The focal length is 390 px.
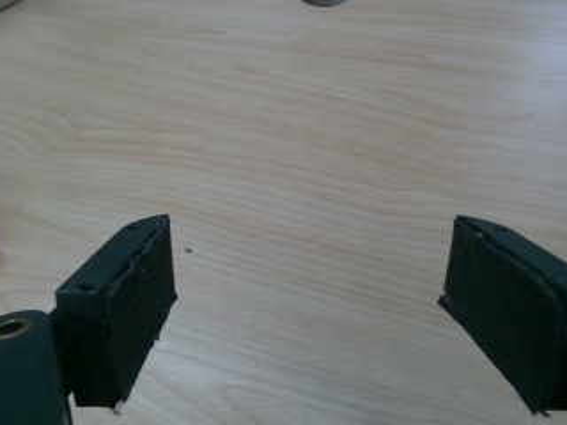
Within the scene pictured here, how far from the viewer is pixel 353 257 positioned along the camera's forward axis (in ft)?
0.599

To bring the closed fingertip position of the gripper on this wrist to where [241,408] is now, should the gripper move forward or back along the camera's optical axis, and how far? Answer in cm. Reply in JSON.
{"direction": "forward", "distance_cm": 2.9}

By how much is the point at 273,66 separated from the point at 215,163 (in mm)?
117

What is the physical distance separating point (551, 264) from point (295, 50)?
0.942 feet

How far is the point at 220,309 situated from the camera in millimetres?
168

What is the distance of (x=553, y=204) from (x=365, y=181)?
9.5 centimetres

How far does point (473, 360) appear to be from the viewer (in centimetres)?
15.0

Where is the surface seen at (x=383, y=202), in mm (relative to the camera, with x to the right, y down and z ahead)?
(53, -5, 204)

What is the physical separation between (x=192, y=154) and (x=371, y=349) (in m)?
0.152

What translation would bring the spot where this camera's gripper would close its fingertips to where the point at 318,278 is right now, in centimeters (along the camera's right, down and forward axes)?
(0.9, 2.2, 6.3)

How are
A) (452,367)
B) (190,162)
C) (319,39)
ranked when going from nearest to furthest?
(452,367) → (190,162) → (319,39)

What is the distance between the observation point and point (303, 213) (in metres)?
0.202

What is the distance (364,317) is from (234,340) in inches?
2.16

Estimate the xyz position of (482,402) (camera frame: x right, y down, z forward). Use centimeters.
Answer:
(7.2, 6.9, 14.0)

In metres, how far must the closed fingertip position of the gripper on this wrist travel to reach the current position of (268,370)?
0.066

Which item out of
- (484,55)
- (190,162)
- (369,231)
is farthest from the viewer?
(484,55)

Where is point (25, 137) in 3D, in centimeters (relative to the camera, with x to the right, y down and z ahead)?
(-17.4, -5.1, 25.4)

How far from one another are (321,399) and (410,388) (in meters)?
0.033

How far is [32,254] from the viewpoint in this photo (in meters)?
0.191

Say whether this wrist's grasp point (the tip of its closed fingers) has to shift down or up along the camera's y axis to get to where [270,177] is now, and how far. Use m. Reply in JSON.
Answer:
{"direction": "up", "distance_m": 0.028}

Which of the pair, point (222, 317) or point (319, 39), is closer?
point (222, 317)

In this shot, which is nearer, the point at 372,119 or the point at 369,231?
the point at 369,231

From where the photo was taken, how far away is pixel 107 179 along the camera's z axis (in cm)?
22.4

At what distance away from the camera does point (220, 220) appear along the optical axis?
20.0cm

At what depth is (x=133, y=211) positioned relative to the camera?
0.679 feet

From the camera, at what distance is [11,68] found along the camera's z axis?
0.319m

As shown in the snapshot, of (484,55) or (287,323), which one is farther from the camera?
(484,55)
